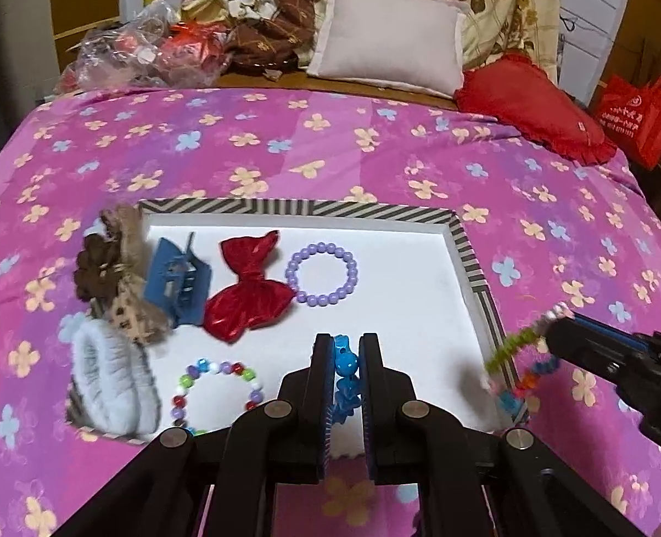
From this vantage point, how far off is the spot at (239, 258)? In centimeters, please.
29.2 centimeters
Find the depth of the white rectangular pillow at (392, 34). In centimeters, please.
70.4 centimeters
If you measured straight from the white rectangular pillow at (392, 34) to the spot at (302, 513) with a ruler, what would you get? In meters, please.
0.940 meters
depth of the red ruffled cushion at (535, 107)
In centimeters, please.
59.9 centimeters
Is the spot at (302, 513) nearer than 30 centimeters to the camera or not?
yep
